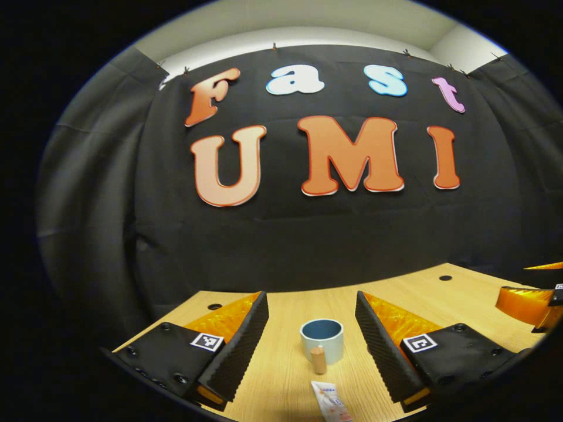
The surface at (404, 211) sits 0.616 m from the camera.
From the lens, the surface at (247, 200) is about 0.665 m away.
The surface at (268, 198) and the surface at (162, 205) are 0.483 m apart.
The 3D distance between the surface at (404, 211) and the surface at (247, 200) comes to 0.601 m.
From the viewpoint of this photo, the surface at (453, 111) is 0.532 m away.
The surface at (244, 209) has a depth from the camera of 0.674 m.
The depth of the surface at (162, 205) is 0.705 m.
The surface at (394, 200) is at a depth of 0.616 m.
